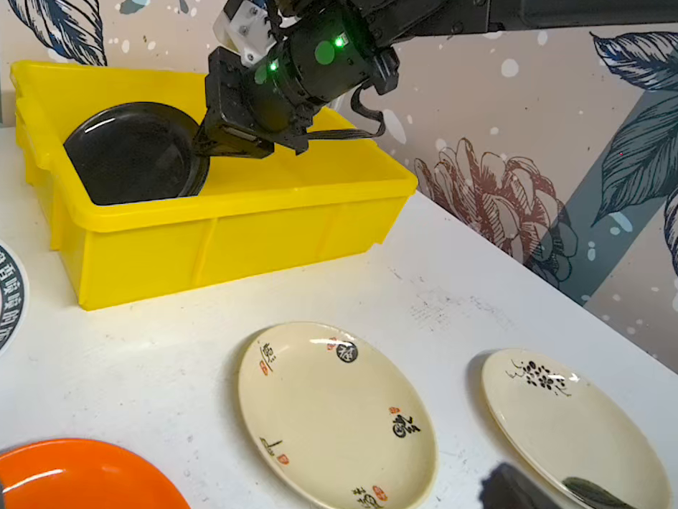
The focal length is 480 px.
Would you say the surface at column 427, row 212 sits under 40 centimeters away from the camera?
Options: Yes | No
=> No
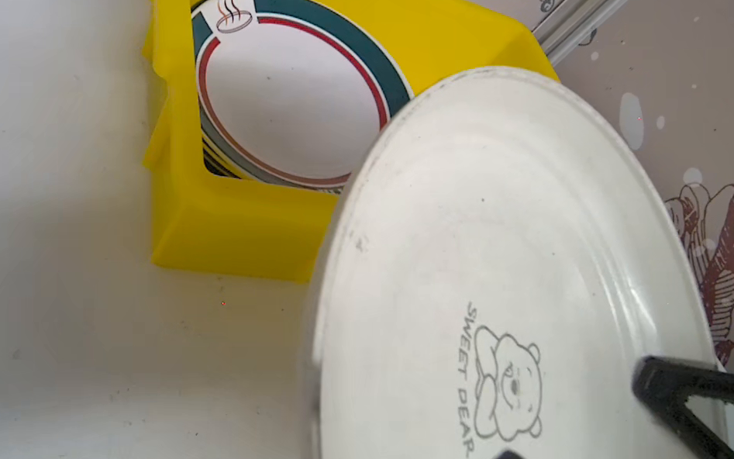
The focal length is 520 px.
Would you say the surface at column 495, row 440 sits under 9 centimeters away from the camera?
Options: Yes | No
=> No
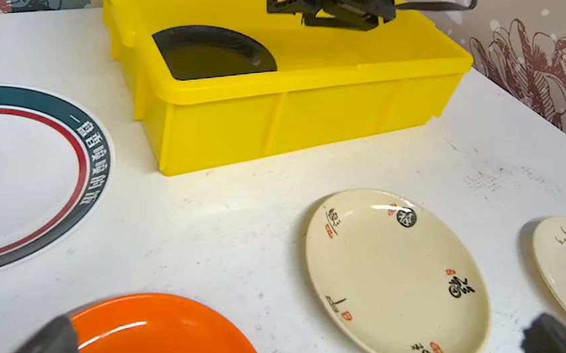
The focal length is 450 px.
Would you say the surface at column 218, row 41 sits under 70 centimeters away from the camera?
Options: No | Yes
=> Yes
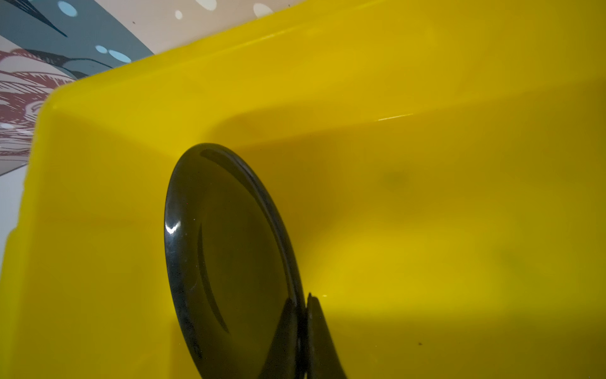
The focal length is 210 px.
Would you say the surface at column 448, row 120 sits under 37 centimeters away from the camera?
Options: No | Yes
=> Yes
